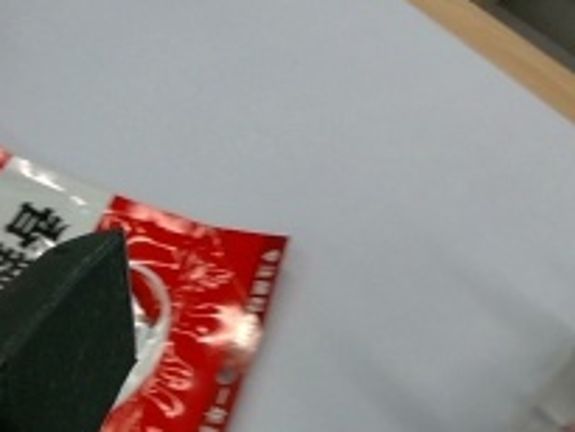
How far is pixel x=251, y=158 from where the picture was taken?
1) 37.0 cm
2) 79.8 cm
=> 1
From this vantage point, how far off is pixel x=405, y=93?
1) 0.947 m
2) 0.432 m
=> 2
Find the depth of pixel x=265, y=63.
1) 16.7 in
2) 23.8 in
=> 1
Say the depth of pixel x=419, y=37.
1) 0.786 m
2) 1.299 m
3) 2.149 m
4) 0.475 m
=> 4
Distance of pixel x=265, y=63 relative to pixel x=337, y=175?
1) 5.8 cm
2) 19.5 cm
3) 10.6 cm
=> 3
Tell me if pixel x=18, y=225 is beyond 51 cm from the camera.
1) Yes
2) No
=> 2
